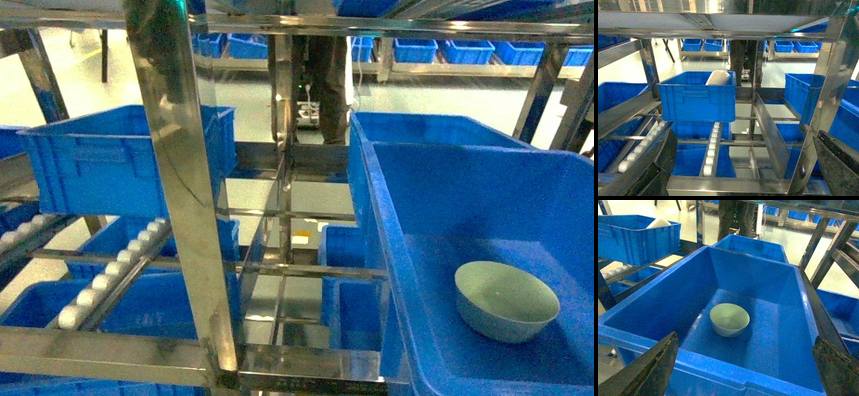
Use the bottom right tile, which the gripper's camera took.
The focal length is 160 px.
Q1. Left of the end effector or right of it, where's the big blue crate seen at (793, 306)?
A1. From what I can see, right.

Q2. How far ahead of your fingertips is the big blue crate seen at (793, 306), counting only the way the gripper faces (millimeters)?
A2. That'd be 316mm.

